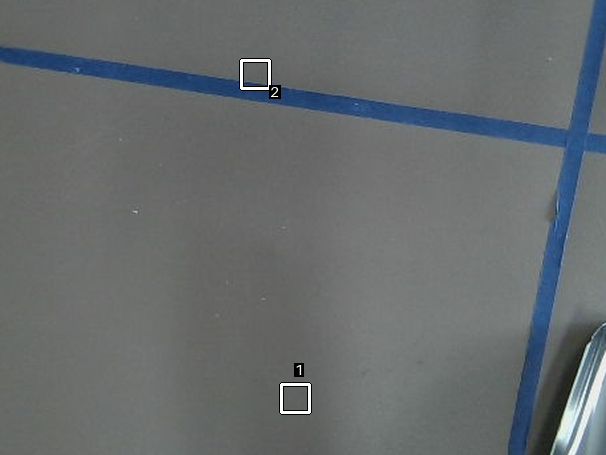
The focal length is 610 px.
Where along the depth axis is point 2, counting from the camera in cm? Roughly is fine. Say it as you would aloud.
thirty-five centimetres
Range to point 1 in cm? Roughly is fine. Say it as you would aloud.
thirty-six centimetres
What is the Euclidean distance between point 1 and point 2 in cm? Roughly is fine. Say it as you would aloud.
nineteen centimetres
